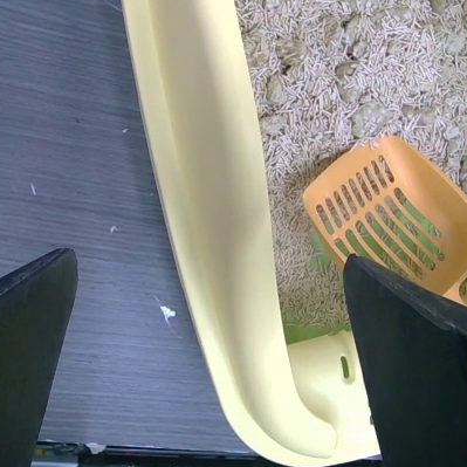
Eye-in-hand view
[INFO] the orange scoop lateral side vs the fingertips: Right.
[INFO] forward end effector travel left to the orange scoop: 12.5 cm.
[INFO] the litter box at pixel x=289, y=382 depth value: 22.6 cm.
[INFO] sideways offset of the litter box from fingertips: Right by 3.9 cm.
